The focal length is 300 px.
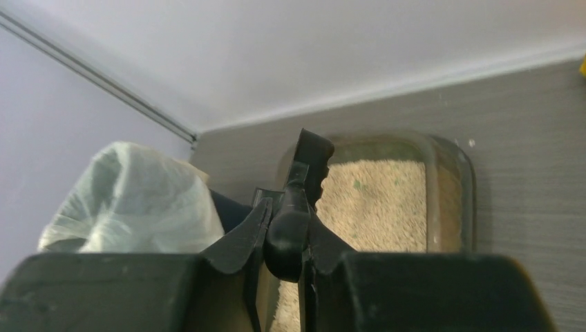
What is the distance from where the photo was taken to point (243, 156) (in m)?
0.69

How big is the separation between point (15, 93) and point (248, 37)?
0.55m

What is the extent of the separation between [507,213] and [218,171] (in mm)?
583

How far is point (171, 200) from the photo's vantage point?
1.216 ft

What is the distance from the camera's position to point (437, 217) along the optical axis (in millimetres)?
272

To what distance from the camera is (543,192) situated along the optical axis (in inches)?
12.26

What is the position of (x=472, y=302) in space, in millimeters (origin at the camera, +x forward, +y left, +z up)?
(31, -19, -14)

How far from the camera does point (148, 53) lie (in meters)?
0.63

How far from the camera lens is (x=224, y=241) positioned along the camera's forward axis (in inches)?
3.57

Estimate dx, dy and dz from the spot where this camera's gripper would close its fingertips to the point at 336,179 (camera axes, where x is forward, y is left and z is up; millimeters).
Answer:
(320, -77, 3)

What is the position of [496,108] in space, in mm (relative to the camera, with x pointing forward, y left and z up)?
(383, -268, 80)

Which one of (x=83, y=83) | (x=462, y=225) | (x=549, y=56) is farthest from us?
(x=83, y=83)

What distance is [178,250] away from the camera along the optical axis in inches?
13.61

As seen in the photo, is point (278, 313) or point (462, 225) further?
point (278, 313)

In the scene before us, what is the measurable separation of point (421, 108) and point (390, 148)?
10.8 centimetres

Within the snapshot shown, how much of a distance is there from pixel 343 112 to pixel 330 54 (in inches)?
4.34

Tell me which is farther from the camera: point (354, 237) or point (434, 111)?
point (434, 111)

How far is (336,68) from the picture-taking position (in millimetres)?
517

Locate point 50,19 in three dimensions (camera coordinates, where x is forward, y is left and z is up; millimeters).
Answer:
(622, 503, 315)

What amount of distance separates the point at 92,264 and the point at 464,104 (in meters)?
0.47

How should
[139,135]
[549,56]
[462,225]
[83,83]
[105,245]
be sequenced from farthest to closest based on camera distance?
1. [139,135]
2. [83,83]
3. [549,56]
4. [105,245]
5. [462,225]

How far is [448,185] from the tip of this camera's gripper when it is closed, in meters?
0.21

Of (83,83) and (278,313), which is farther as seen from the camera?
(83,83)

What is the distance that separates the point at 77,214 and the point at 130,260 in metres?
0.55

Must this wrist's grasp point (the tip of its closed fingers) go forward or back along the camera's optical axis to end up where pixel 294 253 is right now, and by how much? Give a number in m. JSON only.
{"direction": "back", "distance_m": 0.057}

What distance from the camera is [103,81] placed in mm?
756

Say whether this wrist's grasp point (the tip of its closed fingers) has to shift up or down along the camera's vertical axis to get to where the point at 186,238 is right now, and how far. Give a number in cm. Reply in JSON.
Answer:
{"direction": "down", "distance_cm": 6.2}
